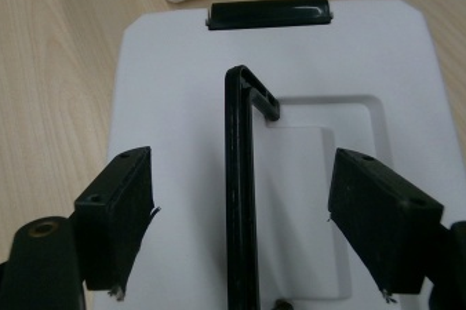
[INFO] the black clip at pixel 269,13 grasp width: 1.6 cm.
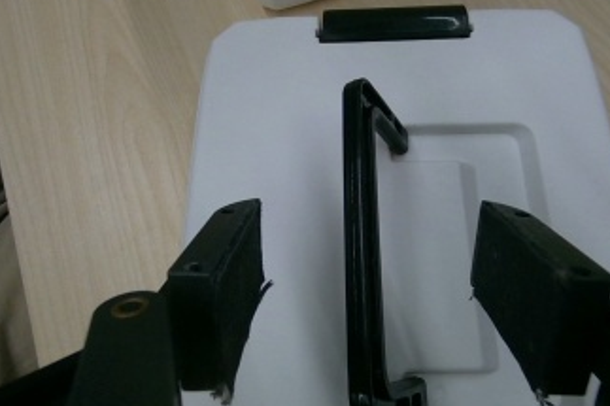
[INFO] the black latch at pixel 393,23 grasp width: 1.5 cm.
